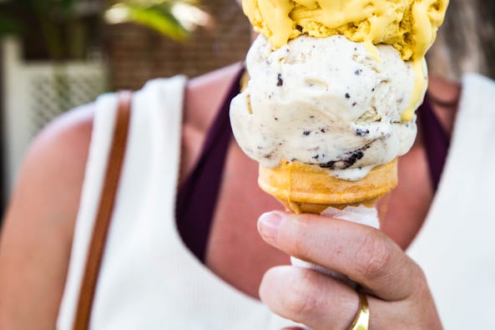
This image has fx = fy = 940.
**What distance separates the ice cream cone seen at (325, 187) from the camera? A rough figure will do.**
That's 36 cm.

